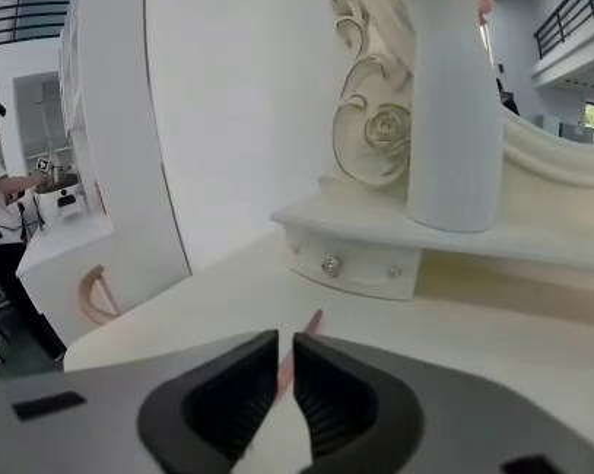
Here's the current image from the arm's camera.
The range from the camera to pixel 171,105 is 23 in.
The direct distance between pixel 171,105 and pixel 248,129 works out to 15 in.
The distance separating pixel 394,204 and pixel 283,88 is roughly 11 in.
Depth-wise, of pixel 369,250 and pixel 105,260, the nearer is pixel 369,250.
